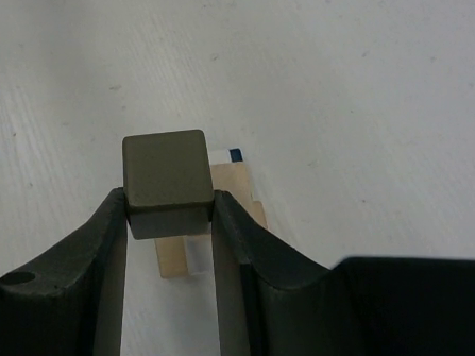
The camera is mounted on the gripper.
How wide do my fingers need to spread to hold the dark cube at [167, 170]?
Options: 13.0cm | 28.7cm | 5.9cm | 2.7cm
2.7cm

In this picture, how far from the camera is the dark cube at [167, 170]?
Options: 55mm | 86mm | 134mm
134mm

